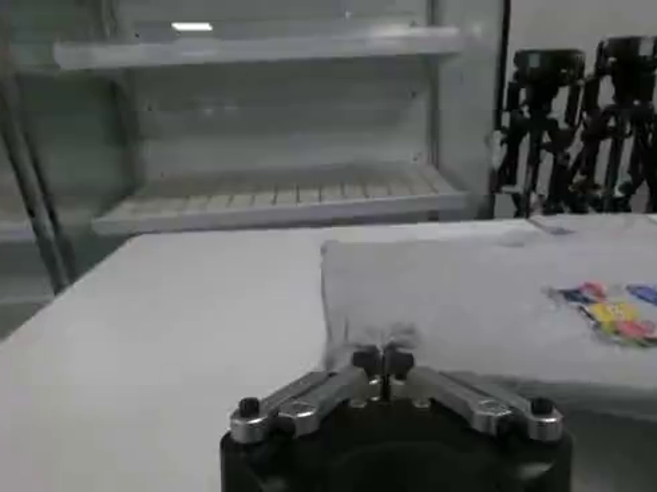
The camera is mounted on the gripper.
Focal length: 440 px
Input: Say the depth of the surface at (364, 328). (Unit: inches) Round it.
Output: 16 inches
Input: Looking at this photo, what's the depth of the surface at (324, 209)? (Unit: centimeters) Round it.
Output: 107 centimeters
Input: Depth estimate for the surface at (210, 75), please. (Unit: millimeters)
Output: 1300 millimeters
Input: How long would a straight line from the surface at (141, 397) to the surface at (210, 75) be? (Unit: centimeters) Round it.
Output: 113 centimeters
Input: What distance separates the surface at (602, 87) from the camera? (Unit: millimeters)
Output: 1211 millimeters
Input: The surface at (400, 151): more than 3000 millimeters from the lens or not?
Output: no
